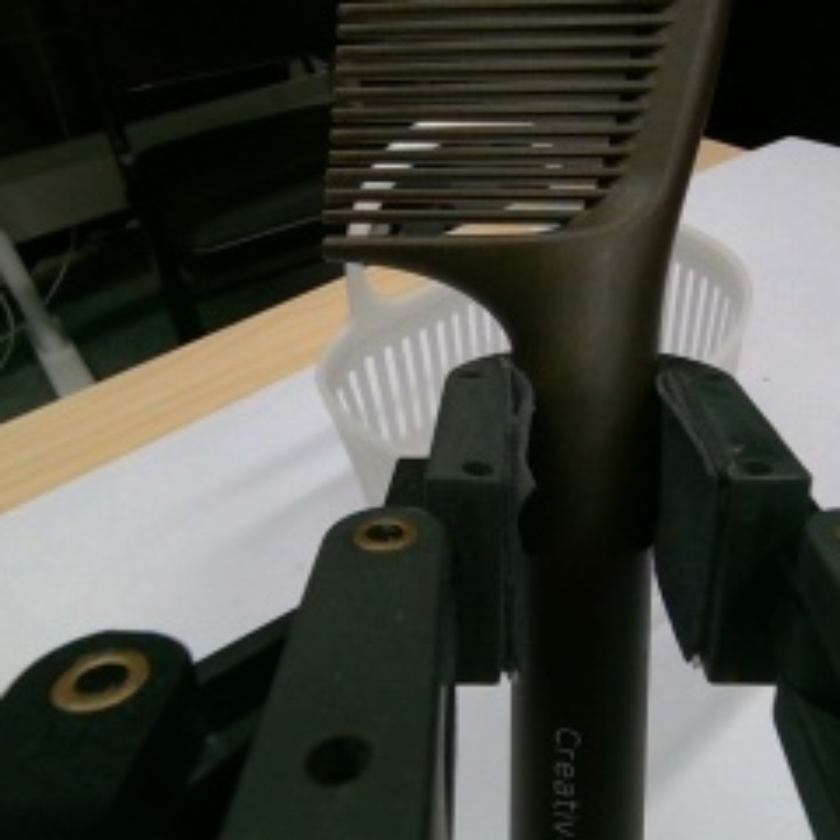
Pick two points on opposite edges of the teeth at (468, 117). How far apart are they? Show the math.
True size ≈ 4.1 cm
Endpoints: (334, 117), (638, 117)
Size in the image = 638 − 334 = 304 px
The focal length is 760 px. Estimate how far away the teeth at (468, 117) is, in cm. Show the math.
Distance from the camera = focal length × true size / size in the image = 760 × 4.1 / 304 = 10.2 cm
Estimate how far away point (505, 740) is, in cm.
22.5
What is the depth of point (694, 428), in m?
0.089
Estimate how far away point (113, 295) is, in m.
1.750
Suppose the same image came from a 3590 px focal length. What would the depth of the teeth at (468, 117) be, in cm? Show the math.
Distance from the camera = focal length × true size / size in the image = 3590 × 4.1 / 304 = 48.4 cm
